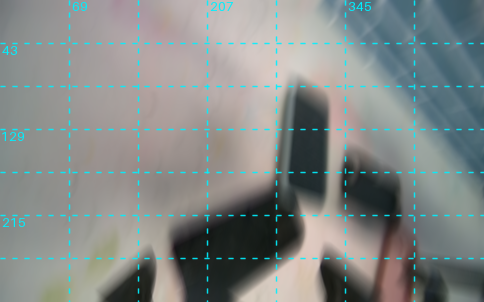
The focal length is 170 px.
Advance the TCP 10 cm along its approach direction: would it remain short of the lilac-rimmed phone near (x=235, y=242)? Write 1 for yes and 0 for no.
0

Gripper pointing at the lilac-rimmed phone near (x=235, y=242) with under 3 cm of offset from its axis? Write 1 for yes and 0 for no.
0

